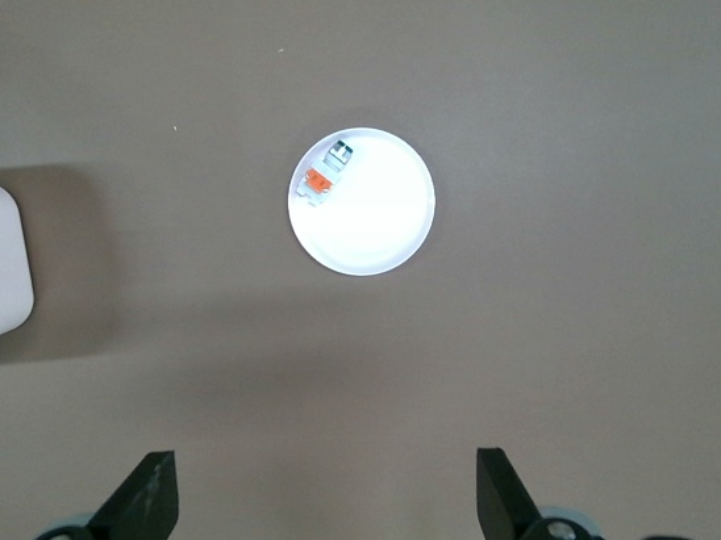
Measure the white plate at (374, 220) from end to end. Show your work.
Actual size ≈ 18.6 cm
Opposite edges: (309, 253), (413, 149)
Apparent size = √((413 - 309)² + (253 - 149)²) = 147 px
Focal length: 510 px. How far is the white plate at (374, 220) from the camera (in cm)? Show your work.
Depth = focal length · actual size / apparent size = 510 · 18.6 / 147 = 64.5 cm
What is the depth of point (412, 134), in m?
0.647
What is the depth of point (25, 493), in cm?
71.5
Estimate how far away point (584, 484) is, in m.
0.697
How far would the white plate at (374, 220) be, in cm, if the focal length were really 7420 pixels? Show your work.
Depth = focal length · actual size / apparent size = 7420 · 18.6 / 147 = 938.9 cm
